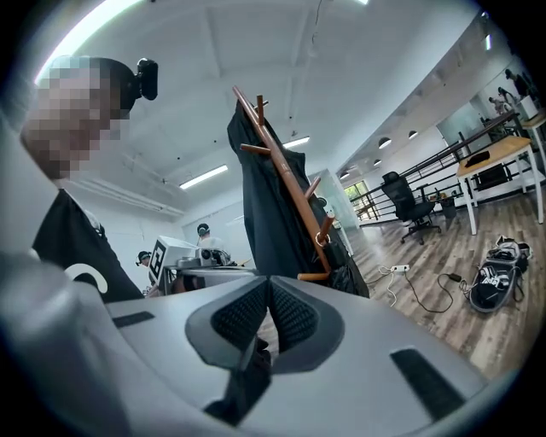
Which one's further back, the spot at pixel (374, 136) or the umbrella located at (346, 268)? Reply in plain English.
That's the spot at pixel (374, 136).
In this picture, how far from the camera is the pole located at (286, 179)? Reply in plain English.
The depth is 0.34 meters.
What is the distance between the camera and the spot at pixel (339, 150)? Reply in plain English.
Roughly 3.64 meters from the viewpoint.
